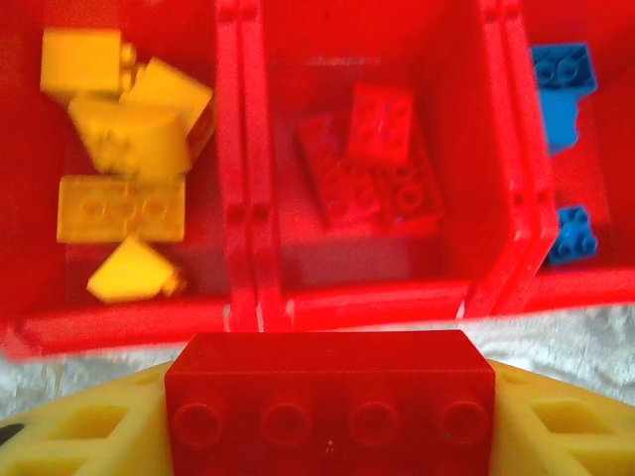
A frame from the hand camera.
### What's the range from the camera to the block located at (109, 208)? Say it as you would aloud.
Eight inches

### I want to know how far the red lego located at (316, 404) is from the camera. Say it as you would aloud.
Three inches

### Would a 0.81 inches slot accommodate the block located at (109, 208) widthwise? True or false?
False

